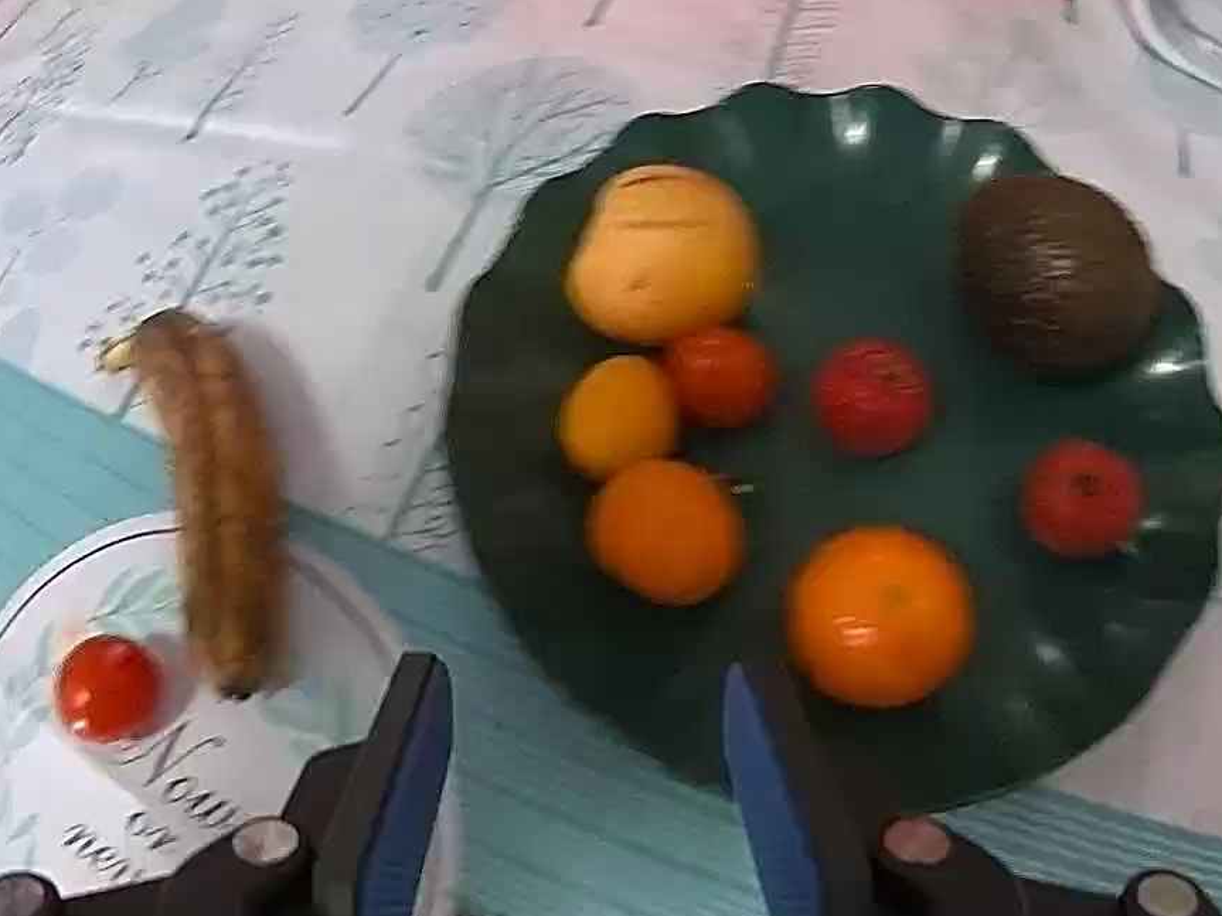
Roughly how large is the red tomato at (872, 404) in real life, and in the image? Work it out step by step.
Physical span: about 3.2 cm
Edge pixels: (872, 340), (872, 456)
Span in the image = 456 - 340 = 116 px
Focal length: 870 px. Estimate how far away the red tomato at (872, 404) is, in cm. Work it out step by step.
Distance = focal length * physical span / span in the image = 870 * 3.2 / 116 = 24.0 cm
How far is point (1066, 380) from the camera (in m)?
0.233
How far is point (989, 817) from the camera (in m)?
0.205
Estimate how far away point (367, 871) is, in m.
0.076
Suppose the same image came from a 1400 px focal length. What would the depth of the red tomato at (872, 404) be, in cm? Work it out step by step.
Distance = focal length * physical span / span in the image = 1400 * 3.2 / 116 = 38.6 cm
